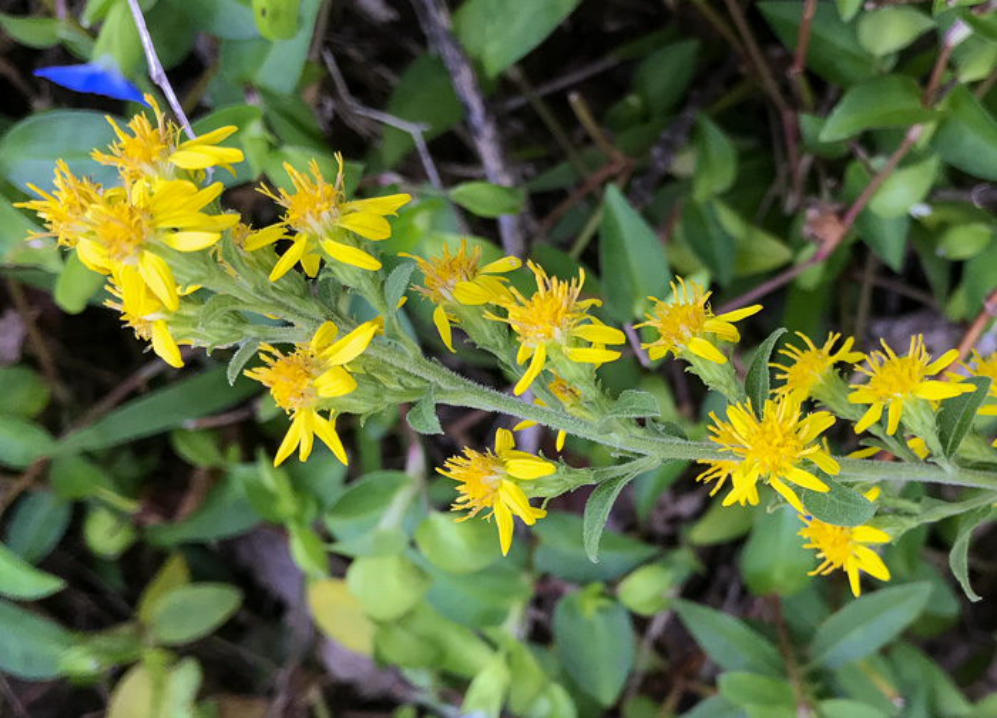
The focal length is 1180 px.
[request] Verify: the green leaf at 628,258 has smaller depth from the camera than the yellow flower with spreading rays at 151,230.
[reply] No.
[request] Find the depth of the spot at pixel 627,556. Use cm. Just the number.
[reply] 18.2
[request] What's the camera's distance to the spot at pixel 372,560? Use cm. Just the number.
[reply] 17.6
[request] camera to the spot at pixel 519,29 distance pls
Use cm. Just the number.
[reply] 15.9
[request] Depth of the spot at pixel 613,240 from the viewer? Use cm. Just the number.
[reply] 16.9
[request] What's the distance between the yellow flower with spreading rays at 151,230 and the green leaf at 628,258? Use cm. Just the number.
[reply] 7.3
